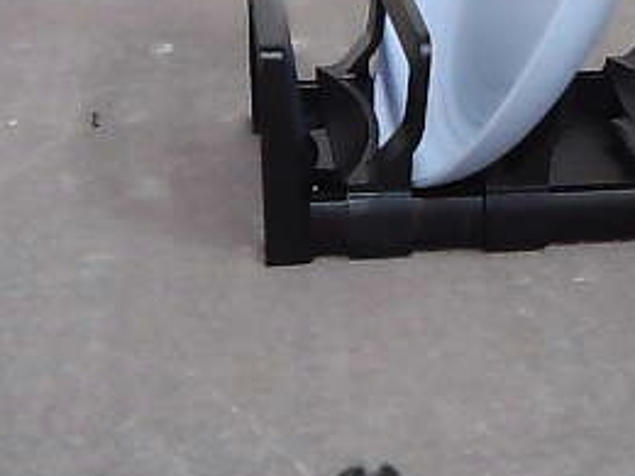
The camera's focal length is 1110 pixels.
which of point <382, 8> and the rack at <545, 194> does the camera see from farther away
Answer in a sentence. Looking at point <382, 8> and the rack at <545, 194>, the one further back is point <382, 8>.
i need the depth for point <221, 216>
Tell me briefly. The picture puts point <221, 216> at a depth of 0.413 metres.
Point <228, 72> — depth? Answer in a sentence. Relative to the camera, point <228, 72> sits at a depth of 0.527 metres.
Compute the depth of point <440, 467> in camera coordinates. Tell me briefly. The camera depth at point <440, 467> is 0.299 metres.
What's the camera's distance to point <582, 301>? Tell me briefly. Measured from the camera, point <582, 301> is 0.367 metres away.
